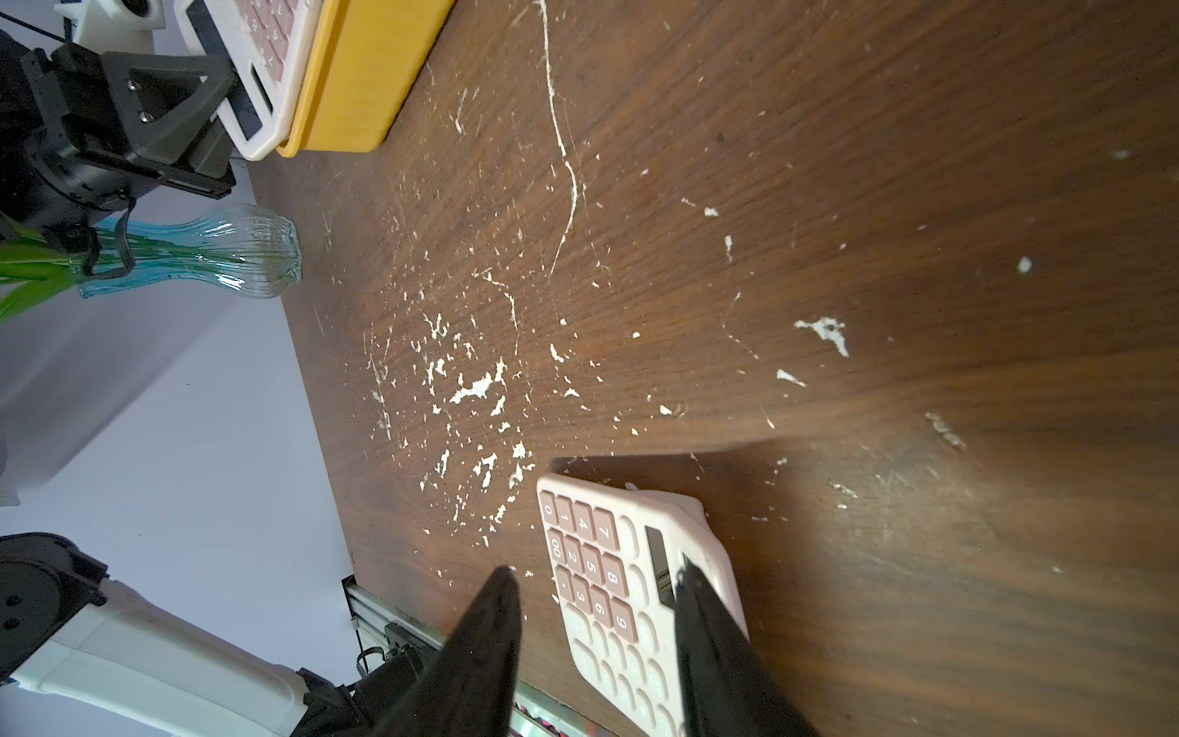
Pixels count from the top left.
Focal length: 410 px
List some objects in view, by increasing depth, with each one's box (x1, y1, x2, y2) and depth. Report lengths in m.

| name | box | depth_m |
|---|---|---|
| pink calculator | [537, 474, 747, 737] | 0.197 |
| yellow box | [277, 0, 453, 157] | 0.236 |
| blue glass vase | [71, 204, 302, 298] | 0.489 |

